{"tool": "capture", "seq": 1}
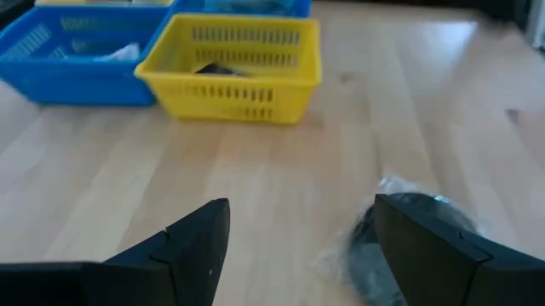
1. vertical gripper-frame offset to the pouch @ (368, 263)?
Down by 7.3 centimetres.
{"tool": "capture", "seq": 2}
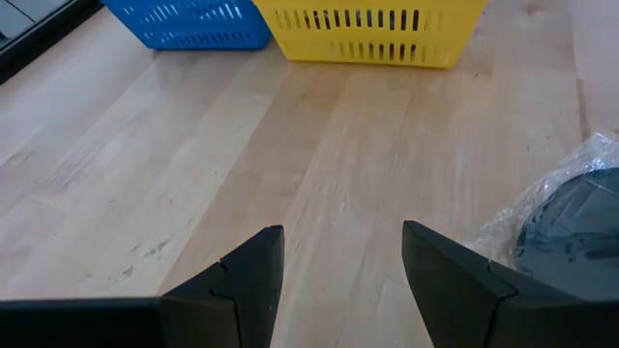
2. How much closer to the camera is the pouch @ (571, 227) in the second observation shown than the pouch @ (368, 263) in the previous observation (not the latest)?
4.4 centimetres.
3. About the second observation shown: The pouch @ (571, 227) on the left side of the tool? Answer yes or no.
No.
